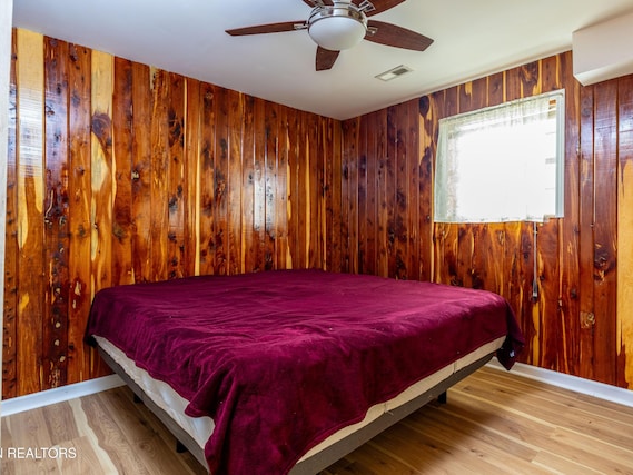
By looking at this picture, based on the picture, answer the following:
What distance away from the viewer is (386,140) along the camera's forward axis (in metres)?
3.64

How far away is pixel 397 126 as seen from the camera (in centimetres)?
352

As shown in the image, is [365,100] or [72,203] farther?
[365,100]

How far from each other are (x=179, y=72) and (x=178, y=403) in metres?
2.57

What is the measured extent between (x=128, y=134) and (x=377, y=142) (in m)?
2.36

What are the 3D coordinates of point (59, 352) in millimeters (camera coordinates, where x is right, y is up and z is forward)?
(-1718, -768, 2397)

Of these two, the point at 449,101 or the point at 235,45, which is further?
the point at 449,101

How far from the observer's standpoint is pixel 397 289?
93.7 inches

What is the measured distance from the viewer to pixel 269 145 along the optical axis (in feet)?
11.5

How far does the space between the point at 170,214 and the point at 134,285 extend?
0.64 meters

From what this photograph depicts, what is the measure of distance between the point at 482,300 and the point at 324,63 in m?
1.80

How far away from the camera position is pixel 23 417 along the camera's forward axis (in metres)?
2.15

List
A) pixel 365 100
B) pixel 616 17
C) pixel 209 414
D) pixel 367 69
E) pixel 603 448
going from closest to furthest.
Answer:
1. pixel 209 414
2. pixel 603 448
3. pixel 616 17
4. pixel 367 69
5. pixel 365 100

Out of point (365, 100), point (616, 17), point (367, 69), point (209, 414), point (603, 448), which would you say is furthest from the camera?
point (365, 100)

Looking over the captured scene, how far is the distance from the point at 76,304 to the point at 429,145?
3.13 m

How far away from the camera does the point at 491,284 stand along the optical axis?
2795 millimetres

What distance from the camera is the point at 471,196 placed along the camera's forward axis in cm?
289

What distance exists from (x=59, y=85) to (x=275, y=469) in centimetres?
271

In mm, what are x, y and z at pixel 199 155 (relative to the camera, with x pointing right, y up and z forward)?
(-998, 709, 3019)

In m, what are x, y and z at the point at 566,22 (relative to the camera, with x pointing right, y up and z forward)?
(1.54, 1.32, 2.06)

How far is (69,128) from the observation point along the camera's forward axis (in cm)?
243

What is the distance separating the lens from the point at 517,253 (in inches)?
104
